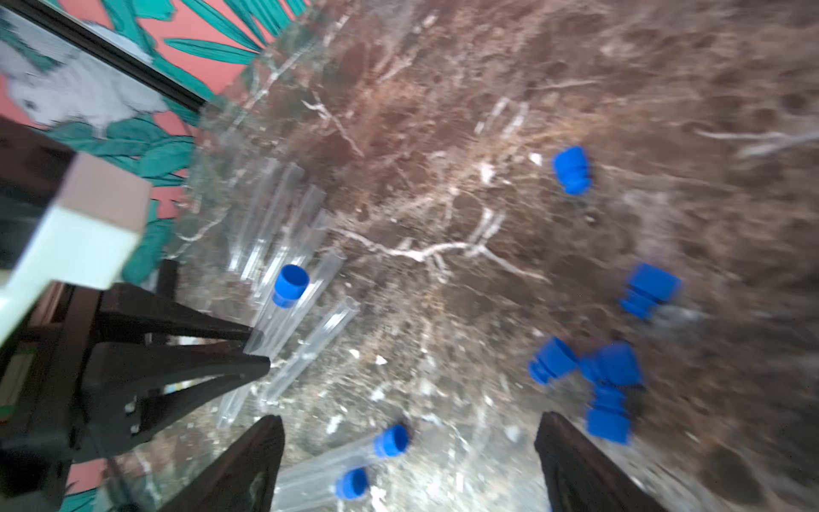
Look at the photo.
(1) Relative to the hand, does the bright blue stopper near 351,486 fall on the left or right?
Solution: left
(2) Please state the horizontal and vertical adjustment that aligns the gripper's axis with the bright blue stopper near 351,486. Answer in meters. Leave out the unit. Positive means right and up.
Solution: (-0.037, -0.120)
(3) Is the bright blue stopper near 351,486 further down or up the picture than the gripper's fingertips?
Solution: down
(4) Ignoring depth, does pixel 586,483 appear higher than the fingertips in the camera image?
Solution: no
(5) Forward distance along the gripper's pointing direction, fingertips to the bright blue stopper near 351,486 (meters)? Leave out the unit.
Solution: 0.046
